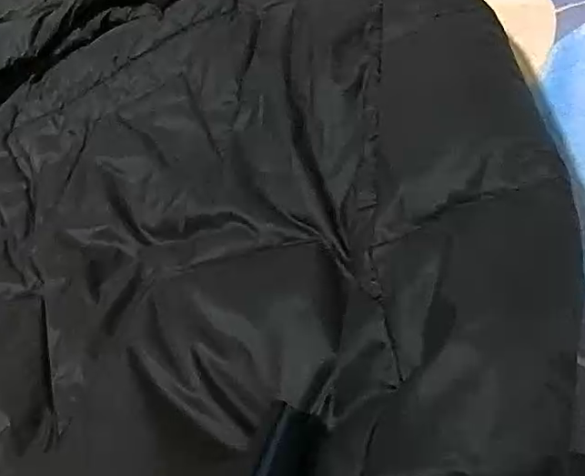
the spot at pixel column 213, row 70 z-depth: 20.2 cm
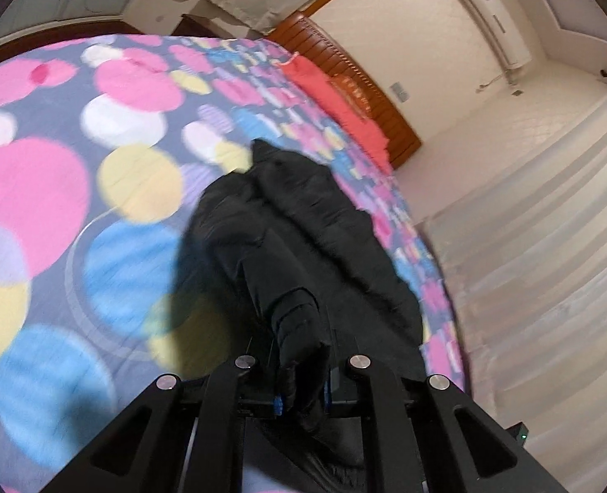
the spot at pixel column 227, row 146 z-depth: 38.6 cm
